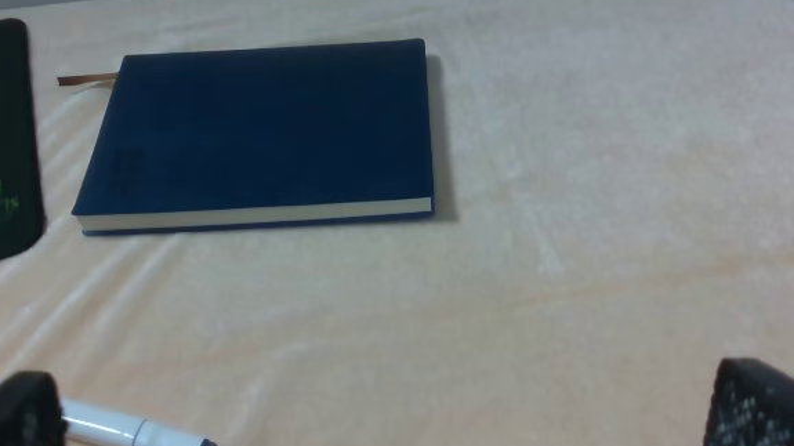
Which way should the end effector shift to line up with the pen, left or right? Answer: Left.
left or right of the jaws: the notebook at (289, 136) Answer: Left.
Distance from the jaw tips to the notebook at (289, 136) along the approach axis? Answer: 15.8 inches.
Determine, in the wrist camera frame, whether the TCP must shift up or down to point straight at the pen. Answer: Down.
